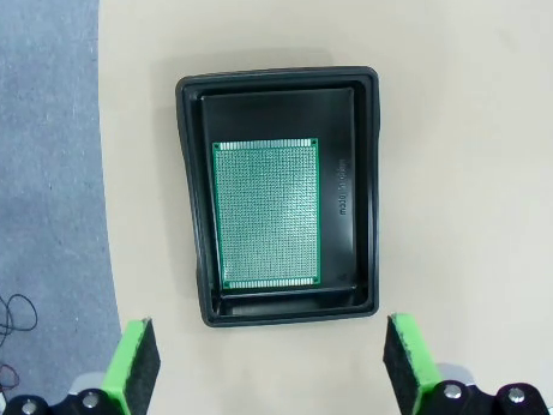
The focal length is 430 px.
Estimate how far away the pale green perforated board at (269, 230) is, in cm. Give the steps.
True size ≈ 11.8 cm
Opposite edges: (265, 140), (272, 286)
Size in pixels = √((272 − 265)² + (286 − 140)²) = 146 px
Distance = focal length × true size / size in pixels = 430 × 11.8 / 146 = 34.8 cm
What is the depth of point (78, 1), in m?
1.07
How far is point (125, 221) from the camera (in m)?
0.33
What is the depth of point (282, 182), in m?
0.33
